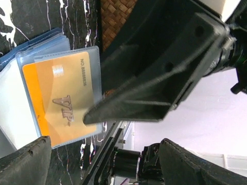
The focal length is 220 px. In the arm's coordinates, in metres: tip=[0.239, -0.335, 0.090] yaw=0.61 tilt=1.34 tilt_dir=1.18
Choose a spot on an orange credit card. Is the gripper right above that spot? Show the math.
Orange credit card: at (60, 95)
Where the gripper would land: (5, 129)
Offset right in the image ≈ 0.039 m
Offset up in the image ≈ 0.019 m
Image right, in the arm's axes = (cos(yaw), sin(yaw)) = (cos(0.61), sin(0.61)) = (0.820, 0.573)
Image up, in the arm's axes = (-sin(yaw), cos(yaw)) = (-0.573, 0.820)
Move = offset right × image right + offset up × image up = 0.039 × (0.820, 0.573) + 0.019 × (-0.573, 0.820) = (0.021, 0.038) m
New position = tip + move = (0.239, -0.335) + (0.021, 0.038) = (0.260, -0.297) m
Distance to move = √(0.021² + 0.038²) = 0.043 m
Lined up (within 0.02 m)? 0.043 ≥ 0.02, so no
